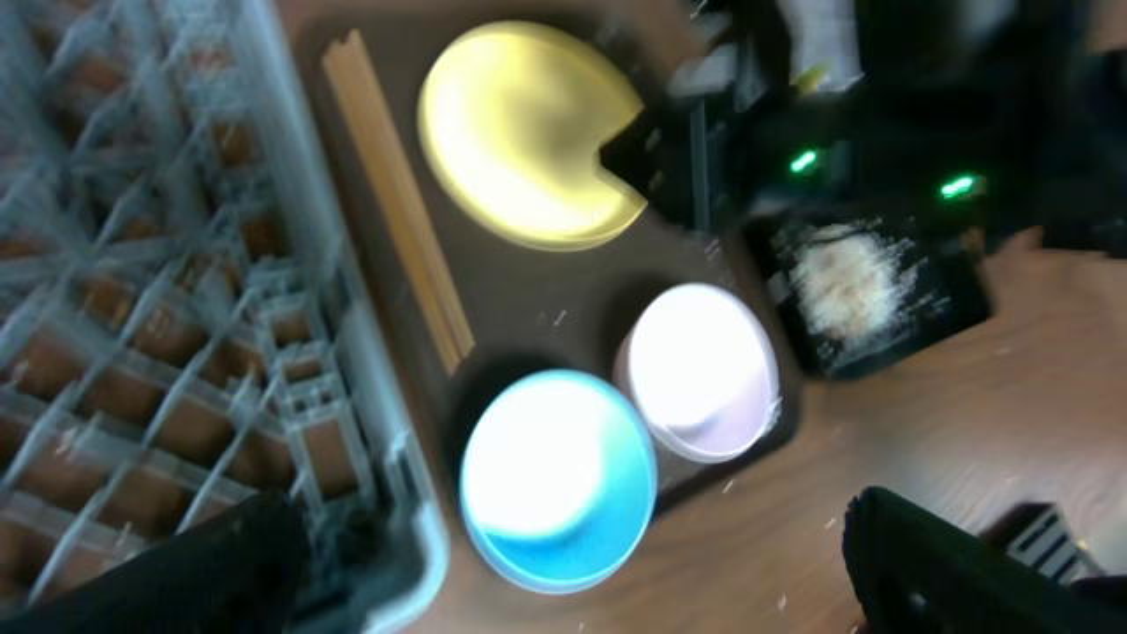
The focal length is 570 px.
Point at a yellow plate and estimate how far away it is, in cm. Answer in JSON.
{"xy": [525, 99], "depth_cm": 44.9}
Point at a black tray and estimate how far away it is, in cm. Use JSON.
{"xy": [553, 305], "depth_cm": 41.1}
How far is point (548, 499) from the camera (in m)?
0.37
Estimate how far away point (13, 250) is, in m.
0.29
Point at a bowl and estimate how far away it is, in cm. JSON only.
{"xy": [557, 486], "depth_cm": 37.0}
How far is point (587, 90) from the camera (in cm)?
47.7
